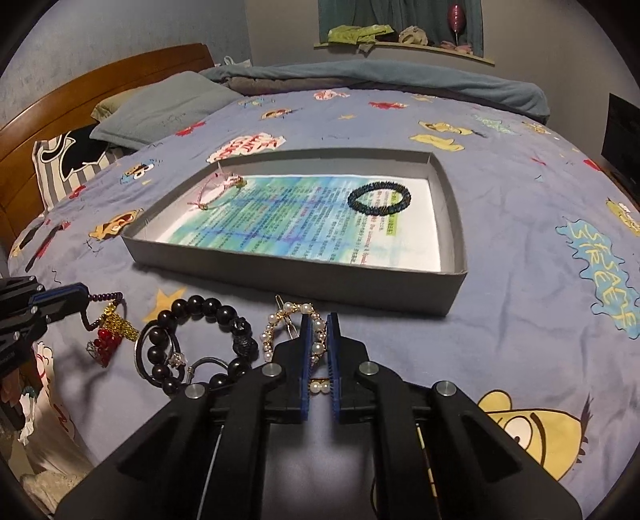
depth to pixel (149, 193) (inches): 14.4
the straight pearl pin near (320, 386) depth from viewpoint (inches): 4.6
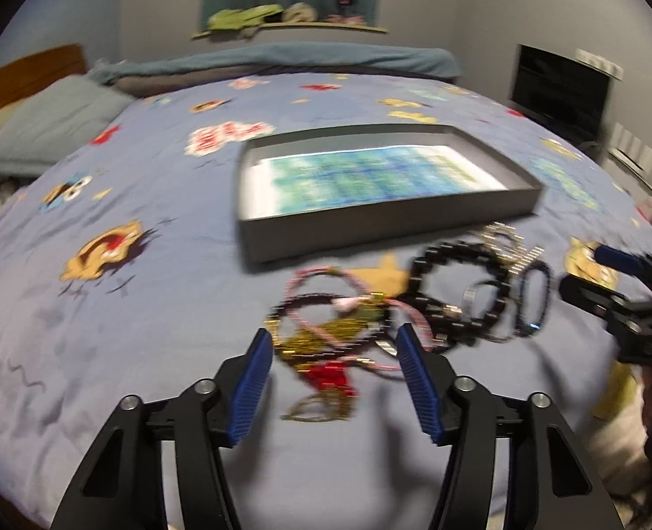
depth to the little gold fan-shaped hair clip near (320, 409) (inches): 5.2
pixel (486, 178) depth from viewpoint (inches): 11.2
